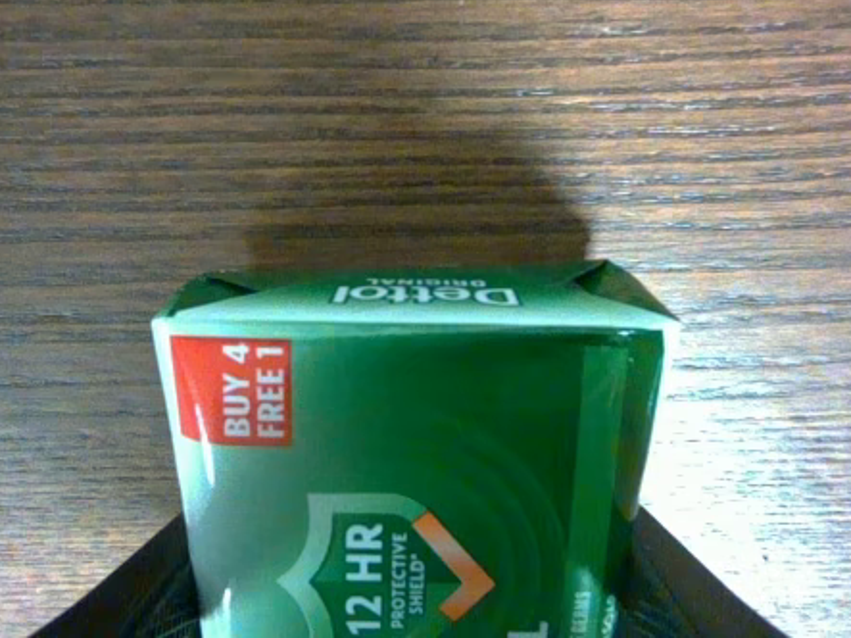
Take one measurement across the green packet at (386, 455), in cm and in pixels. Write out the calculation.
True span ≈ 5.1 cm
Endpoints: (178, 462), (646, 447)
Apparent span = √((646 - 178)² + (462 - 447)²) = 468 px
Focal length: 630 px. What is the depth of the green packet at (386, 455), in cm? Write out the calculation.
Depth = focal length × true span / apparent span = 630 × 5.1 / 468 = 6.9 cm
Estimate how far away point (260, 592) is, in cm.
7.0
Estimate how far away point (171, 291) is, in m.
0.091
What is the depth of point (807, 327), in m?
0.094
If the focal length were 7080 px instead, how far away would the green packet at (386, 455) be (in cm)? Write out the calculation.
Depth = focal length × true span / apparent span = 7080 × 5.1 / 468 = 77.2 cm
